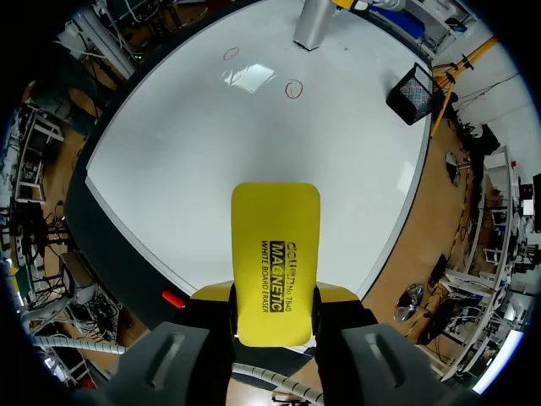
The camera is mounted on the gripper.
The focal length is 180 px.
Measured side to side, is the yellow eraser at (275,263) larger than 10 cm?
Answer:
No.
